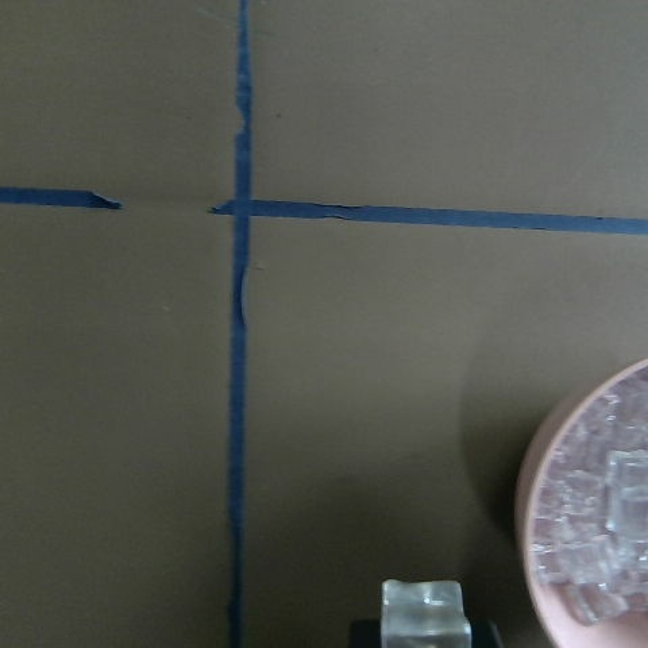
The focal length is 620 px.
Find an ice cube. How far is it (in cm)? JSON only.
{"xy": [424, 616], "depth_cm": 15.3}
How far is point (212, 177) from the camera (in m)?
0.389
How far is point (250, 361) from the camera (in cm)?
39.8
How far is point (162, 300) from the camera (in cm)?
39.1
